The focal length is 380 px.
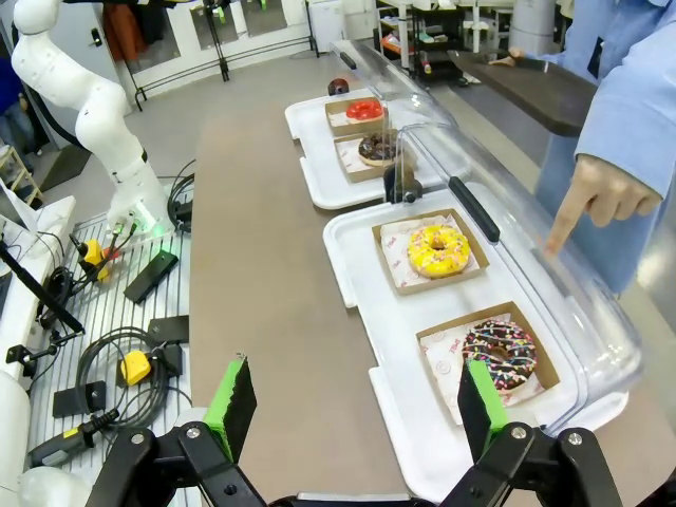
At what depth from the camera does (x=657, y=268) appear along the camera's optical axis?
144.9cm

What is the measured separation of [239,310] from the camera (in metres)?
0.567

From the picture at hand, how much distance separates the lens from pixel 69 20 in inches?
103.88

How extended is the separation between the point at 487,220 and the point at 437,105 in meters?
0.322

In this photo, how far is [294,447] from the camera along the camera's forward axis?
1.378 feet

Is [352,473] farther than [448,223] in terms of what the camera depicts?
No

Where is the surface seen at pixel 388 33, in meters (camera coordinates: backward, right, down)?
(-3.323, 0.488, -2.277)

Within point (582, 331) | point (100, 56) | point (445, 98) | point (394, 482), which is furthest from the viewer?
point (100, 56)

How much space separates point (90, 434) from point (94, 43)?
4.100m

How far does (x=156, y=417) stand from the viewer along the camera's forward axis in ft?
1.996

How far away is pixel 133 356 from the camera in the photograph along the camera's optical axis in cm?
65.8

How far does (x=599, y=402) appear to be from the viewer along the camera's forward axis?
0.376 metres

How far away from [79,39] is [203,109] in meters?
1.747

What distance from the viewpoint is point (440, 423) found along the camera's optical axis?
41.1 cm

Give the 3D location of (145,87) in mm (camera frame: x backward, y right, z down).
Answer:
(-3714, -2239, -2024)

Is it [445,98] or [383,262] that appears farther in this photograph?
[445,98]

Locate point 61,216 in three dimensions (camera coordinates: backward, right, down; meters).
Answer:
(-0.984, -0.878, -0.147)

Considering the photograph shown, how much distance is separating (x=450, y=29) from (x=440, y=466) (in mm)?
3501

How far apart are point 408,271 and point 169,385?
0.484 metres

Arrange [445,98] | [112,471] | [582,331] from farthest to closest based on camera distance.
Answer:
[445,98], [582,331], [112,471]

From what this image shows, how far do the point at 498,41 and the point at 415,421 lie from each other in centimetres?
376.5

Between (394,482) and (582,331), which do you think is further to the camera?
(394,482)

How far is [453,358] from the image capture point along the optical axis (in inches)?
18.23
